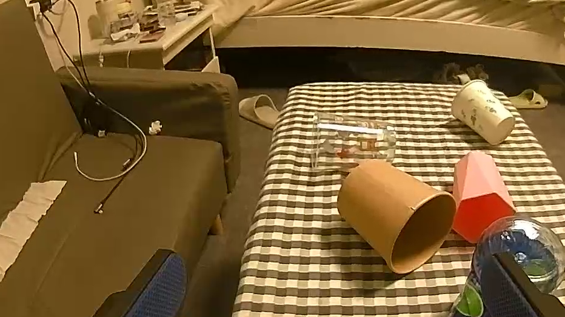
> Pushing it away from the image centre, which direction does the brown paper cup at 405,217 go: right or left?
right
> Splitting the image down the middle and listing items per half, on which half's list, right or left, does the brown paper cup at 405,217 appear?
right
